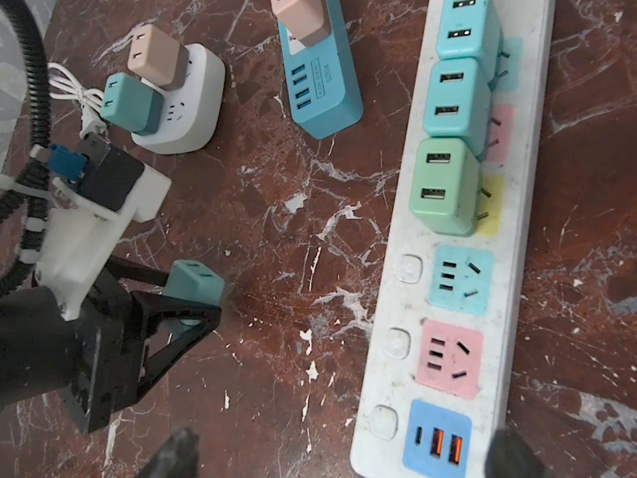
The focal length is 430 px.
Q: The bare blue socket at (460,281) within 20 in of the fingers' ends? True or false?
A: true
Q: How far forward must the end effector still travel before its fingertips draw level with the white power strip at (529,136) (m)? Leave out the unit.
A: 0.176
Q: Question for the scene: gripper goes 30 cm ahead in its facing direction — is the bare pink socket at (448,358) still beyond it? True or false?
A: false
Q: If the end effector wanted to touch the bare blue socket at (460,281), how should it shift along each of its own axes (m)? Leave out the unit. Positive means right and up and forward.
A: [0.074, -0.062, 0.140]
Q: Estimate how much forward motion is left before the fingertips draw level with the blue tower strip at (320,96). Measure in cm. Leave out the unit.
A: 27.2
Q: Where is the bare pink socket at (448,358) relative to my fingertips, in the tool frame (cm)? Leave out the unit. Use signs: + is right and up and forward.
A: [6.5, -9.4, 11.7]
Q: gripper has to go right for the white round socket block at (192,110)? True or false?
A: false
